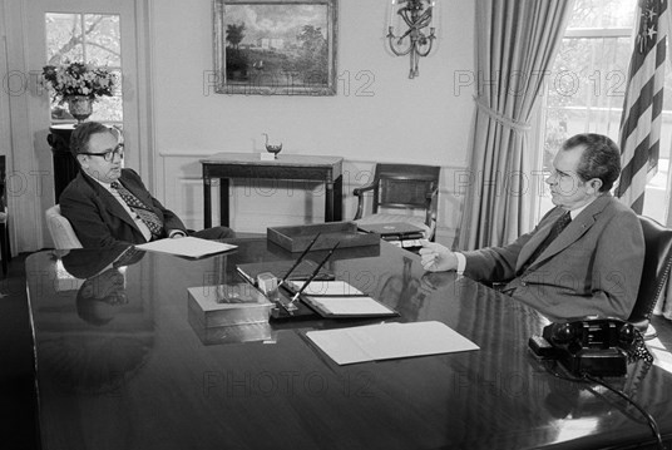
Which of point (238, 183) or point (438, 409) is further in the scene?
point (238, 183)

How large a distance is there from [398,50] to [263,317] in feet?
15.0

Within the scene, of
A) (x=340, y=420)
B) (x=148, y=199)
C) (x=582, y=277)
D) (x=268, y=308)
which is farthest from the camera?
(x=148, y=199)

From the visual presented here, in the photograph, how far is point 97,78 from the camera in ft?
19.5

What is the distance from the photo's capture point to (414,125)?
6.30 metres

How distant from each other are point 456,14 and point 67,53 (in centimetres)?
332

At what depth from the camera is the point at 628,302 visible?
246 centimetres

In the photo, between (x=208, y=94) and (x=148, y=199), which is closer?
(x=148, y=199)

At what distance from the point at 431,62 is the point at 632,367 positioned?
4.73 metres

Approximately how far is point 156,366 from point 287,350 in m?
0.32

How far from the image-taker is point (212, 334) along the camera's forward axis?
1.93 m

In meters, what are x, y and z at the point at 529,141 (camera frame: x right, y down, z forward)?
(1.53, -0.66, 5.85)

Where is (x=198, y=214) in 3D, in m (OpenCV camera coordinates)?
(-1.25, -0.09, 6.72)

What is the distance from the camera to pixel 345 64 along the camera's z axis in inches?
248

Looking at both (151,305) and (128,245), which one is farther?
(128,245)

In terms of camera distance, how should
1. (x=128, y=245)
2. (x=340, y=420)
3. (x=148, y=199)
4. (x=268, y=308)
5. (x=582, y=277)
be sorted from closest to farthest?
1. (x=340, y=420)
2. (x=268, y=308)
3. (x=582, y=277)
4. (x=128, y=245)
5. (x=148, y=199)

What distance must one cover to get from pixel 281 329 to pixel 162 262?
95 cm

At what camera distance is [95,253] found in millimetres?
2961

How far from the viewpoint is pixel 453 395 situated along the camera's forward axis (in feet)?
5.12

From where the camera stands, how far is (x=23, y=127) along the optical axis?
6270 mm

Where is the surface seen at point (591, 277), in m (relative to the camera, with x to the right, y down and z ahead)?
(0.90, 0.18, 2.60)

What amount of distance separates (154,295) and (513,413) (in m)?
1.24

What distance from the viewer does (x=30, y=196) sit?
21.2 feet
